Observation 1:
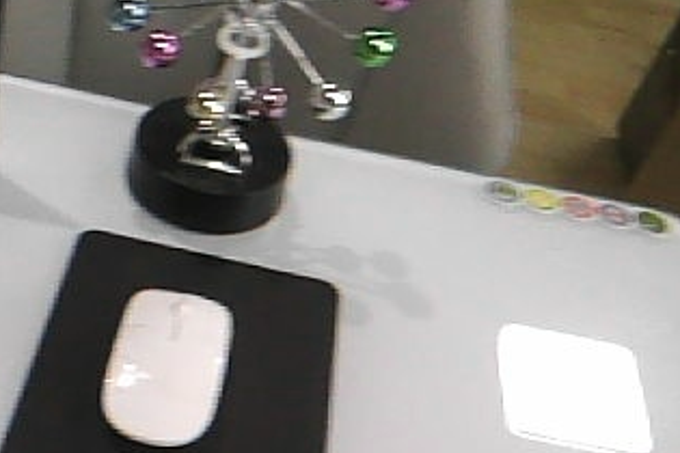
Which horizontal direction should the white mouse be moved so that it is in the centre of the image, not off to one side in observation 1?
right
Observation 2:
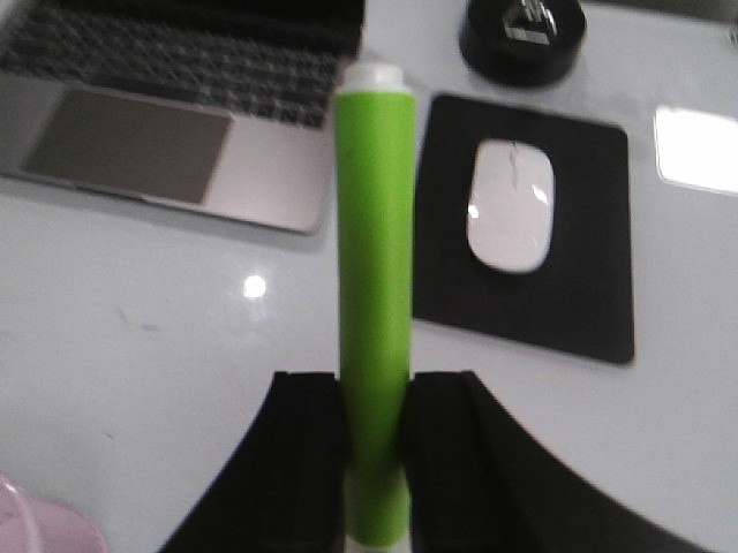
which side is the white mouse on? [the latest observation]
right
